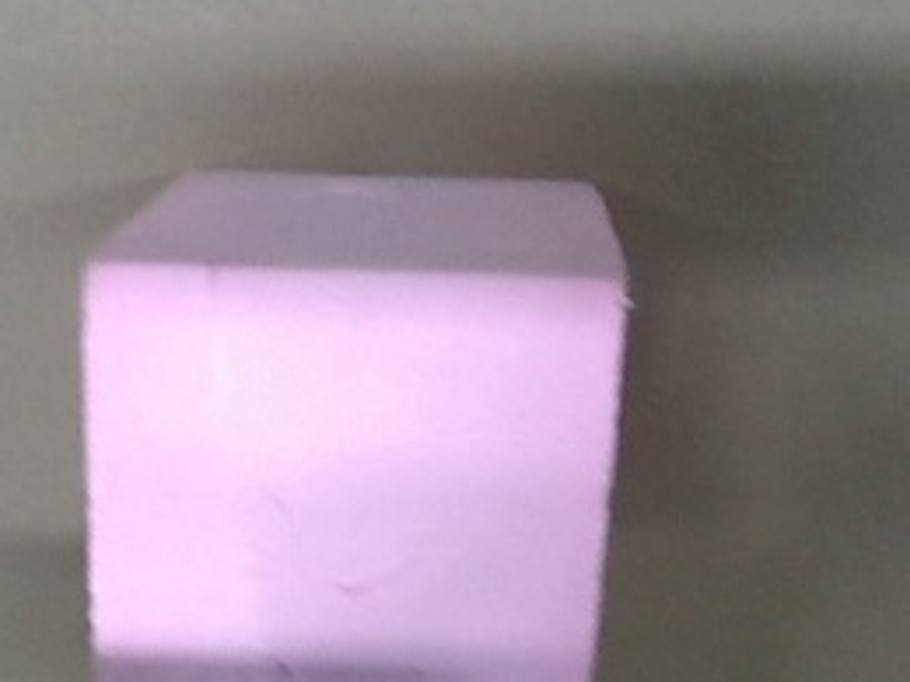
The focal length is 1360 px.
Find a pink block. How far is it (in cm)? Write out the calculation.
Position in the image: (351, 379)
Endpoints: (90, 441), (615, 458)
Size in pixels = √((615 − 90)² + (458 − 441)²) = 525 px
Real size ≈ 6.3 cm
Depth = focal length × real size ÷ size in pixels = 1360 × 6.3 ÷ 525 = 16.3 cm
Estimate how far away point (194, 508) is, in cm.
16.7
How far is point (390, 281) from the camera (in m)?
0.158
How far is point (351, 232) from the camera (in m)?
0.178
